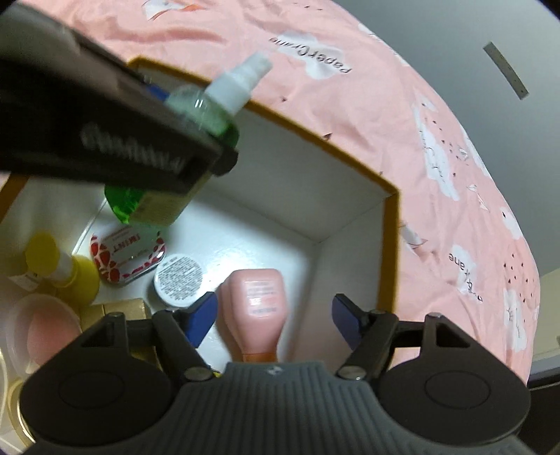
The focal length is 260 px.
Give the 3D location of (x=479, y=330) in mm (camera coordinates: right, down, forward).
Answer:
(417, 194, 390)

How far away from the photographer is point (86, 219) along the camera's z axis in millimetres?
180

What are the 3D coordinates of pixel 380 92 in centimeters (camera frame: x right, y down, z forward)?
(19.2, -26.4, 40.2)

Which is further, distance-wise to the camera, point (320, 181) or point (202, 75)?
point (202, 75)

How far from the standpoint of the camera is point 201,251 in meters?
0.22

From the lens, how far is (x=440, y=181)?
1.621 ft

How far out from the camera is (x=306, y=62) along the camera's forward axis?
1.334ft

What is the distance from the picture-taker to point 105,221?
193 millimetres

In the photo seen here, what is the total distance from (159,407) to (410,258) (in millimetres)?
273

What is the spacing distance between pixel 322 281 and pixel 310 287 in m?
0.02

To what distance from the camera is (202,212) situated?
0.23m

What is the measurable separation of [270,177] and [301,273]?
9.9cm

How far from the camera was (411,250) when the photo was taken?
10.74 inches

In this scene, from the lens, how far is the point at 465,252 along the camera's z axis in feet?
1.50

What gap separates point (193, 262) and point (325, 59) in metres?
0.45

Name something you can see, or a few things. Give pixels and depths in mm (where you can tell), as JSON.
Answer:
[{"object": "gold box", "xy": [132, 307], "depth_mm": 134}, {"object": "box floor", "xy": [245, 245], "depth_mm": 242}, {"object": "red-and-white mint tin", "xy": [128, 256], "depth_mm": 183}, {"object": "round white jar", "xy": [179, 278], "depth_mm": 178}, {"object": "pink-lidded tub", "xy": [46, 333]}, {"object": "pink squeeze bottle", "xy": [259, 308], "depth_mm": 188}]

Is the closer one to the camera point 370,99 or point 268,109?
point 268,109

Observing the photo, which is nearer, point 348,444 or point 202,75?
point 348,444
